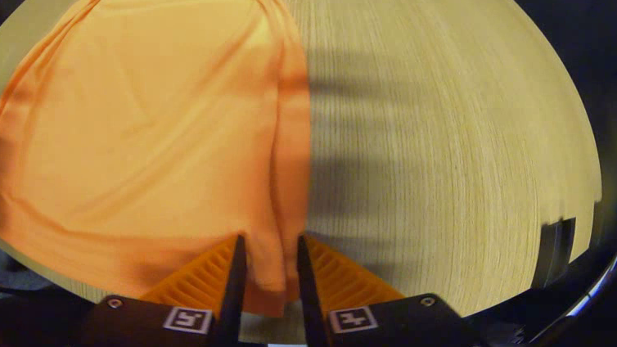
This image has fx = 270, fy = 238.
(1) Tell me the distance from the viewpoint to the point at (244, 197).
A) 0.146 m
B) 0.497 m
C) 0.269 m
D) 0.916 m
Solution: A) 0.146 m
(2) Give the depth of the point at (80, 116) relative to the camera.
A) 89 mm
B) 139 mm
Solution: B) 139 mm
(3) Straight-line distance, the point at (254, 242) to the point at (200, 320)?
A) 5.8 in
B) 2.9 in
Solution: B) 2.9 in
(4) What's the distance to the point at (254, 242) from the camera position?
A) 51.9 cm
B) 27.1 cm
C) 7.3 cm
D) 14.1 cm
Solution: D) 14.1 cm
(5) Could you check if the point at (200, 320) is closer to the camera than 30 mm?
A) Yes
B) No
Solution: B) No
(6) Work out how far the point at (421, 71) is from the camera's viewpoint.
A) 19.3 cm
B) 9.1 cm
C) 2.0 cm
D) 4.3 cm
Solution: A) 19.3 cm
